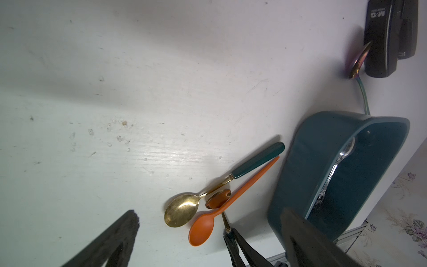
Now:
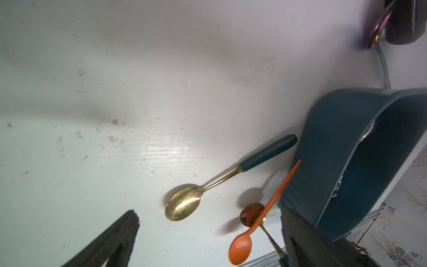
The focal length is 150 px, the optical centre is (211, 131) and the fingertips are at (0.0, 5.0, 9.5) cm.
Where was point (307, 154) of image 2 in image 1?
[292, 167]
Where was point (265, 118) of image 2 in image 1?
[257, 130]
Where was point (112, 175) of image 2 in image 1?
[115, 172]
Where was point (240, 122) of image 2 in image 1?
[235, 132]
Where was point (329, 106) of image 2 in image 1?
[314, 125]
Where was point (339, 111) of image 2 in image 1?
[322, 131]
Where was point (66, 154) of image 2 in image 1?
[76, 148]
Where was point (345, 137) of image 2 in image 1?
[326, 154]
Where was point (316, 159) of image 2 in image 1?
[300, 172]
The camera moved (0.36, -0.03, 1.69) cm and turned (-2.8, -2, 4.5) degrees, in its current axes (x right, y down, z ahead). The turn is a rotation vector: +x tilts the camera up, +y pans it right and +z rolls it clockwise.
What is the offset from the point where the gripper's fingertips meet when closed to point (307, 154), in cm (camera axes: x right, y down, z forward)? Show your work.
Same point in image 1: (292, 167)
Lens distortion: small
With the camera's turn undone = (292, 167) rotated by (2.8, 2, -4.5) degrees = (300, 153)
Disparity in x = 300 - 307 = -7 px, too small to triangulate
Estimated depth ≈ 20.5 cm
Right of the camera ≈ 13.1 cm
Down from the camera ≈ 2.9 cm
From the fingertips = (right, down, depth) - fingertips = (13.1, 2.9, 20.5) - (0.0, 5.0, 9.5) = (13.1, -2.1, 11.0) cm
Would closing now pinch that exact spot? no
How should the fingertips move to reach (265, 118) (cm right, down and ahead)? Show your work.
Same point in image 1: (257, 130)
Lens distortion: small
With the camera's turn undone = (257, 130) rotated by (2.8, 2, -4.5) degrees = (262, 119)
Disparity in x = 262 - 265 = -3 px, too small to triangulate
Estimated depth ≈ 17.7 cm
Right of the camera = (x - centre x) · depth / focal length = (265 - 211) · 17.7 / 150 = 6.4 cm
Down from the camera = (y - centre y) · depth / focal length = (118 - 131) · 17.7 / 150 = -1.5 cm
From the fingertips = (right, down, depth) - fingertips = (6.4, -1.5, 17.7) - (0.0, 5.0, 9.5) = (6.4, -6.5, 8.2) cm
Would closing now pinch that exact spot? no
